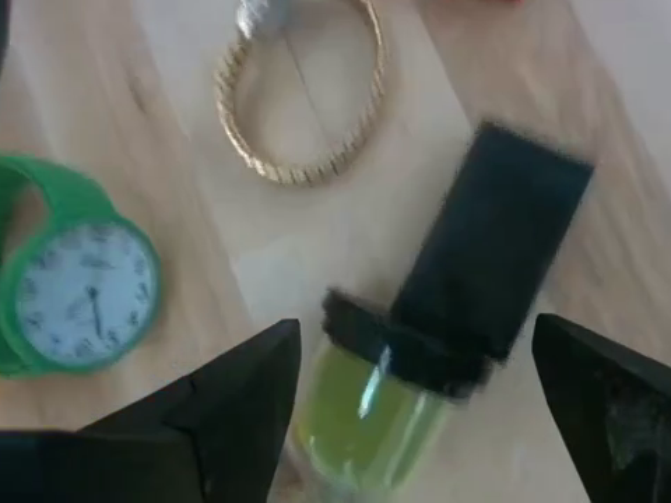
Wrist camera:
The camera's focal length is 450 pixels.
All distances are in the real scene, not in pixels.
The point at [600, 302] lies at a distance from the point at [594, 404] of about 6 cm.
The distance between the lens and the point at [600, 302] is 13 cm.
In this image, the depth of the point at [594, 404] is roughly 8 cm.
